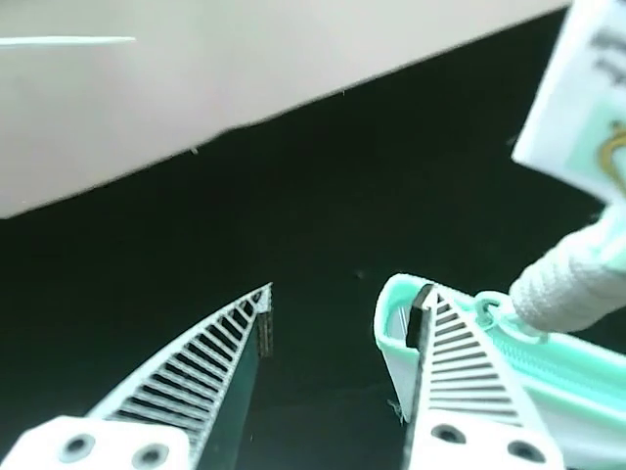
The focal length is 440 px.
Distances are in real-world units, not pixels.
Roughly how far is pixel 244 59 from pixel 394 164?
7.11 inches

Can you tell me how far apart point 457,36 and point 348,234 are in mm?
251

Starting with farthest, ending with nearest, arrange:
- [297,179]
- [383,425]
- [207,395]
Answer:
[297,179] → [383,425] → [207,395]

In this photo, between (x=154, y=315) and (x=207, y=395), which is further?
(x=154, y=315)

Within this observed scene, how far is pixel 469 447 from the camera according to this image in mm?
73

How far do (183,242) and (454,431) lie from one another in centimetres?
45.8

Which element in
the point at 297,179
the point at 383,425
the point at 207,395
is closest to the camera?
the point at 207,395

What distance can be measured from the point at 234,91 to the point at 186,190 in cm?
15.2

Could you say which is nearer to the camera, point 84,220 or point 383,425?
point 383,425

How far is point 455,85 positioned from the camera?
47.3 centimetres

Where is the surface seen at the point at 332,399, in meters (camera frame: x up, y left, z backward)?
(-0.140, -0.017, -0.375)

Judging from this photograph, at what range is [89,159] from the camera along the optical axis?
0.450 metres

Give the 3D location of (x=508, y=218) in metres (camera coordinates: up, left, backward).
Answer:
(0.014, -0.174, -0.395)

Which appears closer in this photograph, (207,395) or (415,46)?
(207,395)

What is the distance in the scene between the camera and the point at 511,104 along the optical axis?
443 mm

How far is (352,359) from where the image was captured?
1.256ft

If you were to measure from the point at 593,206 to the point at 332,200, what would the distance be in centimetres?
23.6

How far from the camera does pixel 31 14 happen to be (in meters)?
0.317

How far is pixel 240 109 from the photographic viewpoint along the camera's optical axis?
1.489ft

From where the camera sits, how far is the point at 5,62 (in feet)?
1.128

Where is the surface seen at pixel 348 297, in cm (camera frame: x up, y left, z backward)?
(-5.8, -3.4, -40.9)

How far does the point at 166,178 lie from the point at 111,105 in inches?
5.96

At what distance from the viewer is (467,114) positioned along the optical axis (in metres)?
0.456
